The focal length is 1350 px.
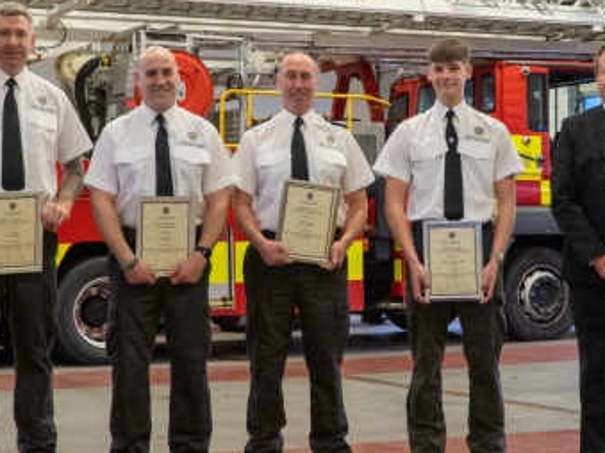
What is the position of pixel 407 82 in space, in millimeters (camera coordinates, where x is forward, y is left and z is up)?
(14155, -1107, 1510)

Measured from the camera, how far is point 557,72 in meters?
13.3

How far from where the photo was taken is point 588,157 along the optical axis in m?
5.90

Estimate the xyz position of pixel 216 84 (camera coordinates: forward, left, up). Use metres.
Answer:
(13.50, 0.86, 1.42)

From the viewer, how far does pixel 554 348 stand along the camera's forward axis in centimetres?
1339

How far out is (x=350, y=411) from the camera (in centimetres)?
892

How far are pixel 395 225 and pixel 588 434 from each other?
4.10 ft

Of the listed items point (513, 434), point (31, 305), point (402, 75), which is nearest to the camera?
point (31, 305)

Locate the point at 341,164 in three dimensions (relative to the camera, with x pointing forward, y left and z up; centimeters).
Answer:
(621, -18, 28)

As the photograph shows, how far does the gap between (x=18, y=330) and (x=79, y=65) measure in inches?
288

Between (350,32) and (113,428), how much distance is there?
8670 millimetres

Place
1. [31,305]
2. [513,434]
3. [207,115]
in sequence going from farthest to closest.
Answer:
[207,115] → [513,434] → [31,305]

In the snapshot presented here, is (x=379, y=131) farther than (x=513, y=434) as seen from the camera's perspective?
Yes

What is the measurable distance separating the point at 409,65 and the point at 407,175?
8.28 m

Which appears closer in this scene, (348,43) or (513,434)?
(513,434)

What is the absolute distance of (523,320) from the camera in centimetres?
1386

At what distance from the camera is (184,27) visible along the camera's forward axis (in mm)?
13013

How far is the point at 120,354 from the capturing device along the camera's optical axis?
5932 millimetres

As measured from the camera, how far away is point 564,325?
556 inches

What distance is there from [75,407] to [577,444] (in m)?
3.45

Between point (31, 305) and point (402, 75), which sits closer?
point (31, 305)

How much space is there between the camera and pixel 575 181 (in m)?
5.95

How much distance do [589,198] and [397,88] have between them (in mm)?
8580
